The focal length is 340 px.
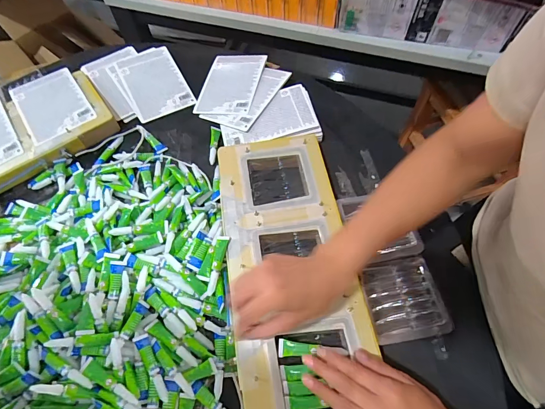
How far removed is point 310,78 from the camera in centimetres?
139.3

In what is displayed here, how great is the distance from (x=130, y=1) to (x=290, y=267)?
846 millimetres

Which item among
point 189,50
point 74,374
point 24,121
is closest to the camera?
point 74,374

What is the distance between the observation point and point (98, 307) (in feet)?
1.378

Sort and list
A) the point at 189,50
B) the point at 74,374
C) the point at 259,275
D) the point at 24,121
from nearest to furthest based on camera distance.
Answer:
the point at 259,275, the point at 74,374, the point at 24,121, the point at 189,50

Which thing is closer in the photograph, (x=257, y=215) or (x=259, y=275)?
(x=259, y=275)

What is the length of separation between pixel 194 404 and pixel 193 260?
0.175 m

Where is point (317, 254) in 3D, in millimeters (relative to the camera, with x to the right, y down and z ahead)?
(51, 57, 392)

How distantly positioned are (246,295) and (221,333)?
119 mm

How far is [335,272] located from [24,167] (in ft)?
1.758

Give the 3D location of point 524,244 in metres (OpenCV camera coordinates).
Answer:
(0.233, 0.037, 0.322)

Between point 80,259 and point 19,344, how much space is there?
0.382 ft

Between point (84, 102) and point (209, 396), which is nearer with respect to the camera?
point (209, 396)

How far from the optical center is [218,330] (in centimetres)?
43.9

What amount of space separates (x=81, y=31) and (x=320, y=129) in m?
1.379

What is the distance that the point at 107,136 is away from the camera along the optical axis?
2.003 feet

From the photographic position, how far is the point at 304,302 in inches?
13.74

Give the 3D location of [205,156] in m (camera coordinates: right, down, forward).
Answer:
(-0.121, -0.087, 0.596)

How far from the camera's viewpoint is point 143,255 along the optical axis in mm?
462

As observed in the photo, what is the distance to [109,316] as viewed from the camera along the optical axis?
1.412 feet

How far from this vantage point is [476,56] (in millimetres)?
693

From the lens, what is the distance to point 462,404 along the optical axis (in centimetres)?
41.1

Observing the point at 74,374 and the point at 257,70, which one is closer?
the point at 74,374
